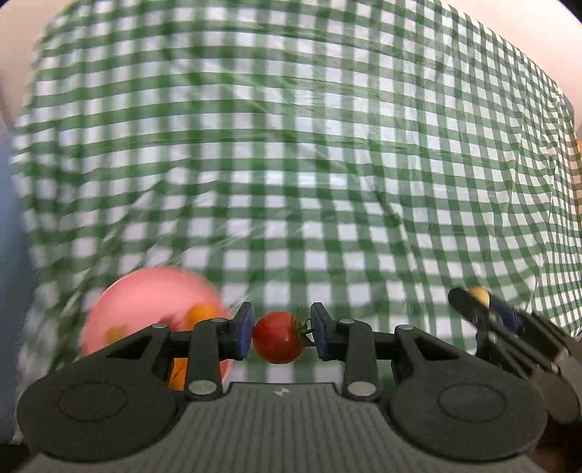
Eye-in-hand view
The estimated depth of the spot at (442, 269) from the camera is 434 millimetres.
The estimated distance from the spot at (198, 131) to the spot at (442, 269) is 524 millimetres.
Comparing how far the spot at (85, 333) and the spot at (198, 131) are from the camera, the nearer is the spot at (85, 333).
The estimated depth of the spot at (192, 285) from the camera is 342 millimetres.
